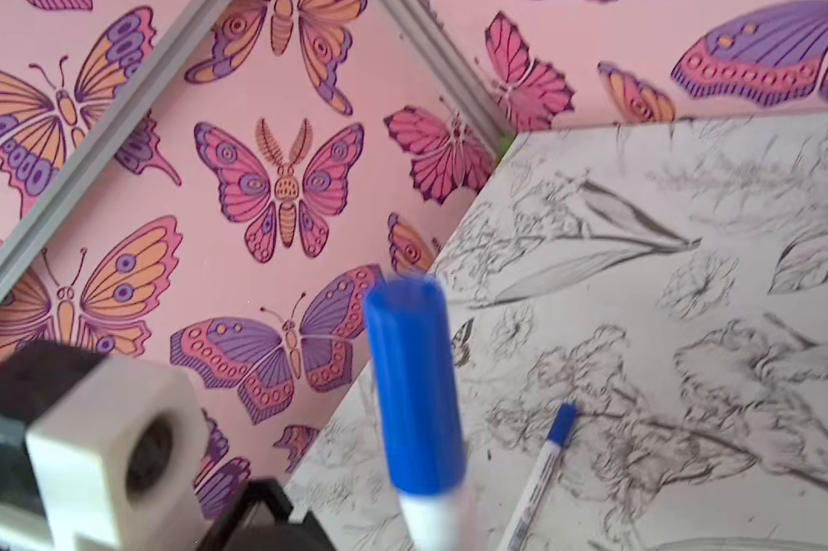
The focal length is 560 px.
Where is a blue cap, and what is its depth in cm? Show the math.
Location: (432, 462)
Edge pixels: (378, 393), (454, 381)
Apparent size = √((454 - 378)² + (393 - 381)²) = 77 px
Actual size ≈ 1.2 cm
Distance = focal length · actual size / apparent size = 560 · 1.2 / 77 = 8.7 cm
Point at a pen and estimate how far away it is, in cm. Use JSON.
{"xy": [554, 444], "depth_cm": 45.2}
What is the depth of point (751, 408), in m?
0.371
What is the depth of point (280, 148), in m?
0.701
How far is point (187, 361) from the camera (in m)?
0.705
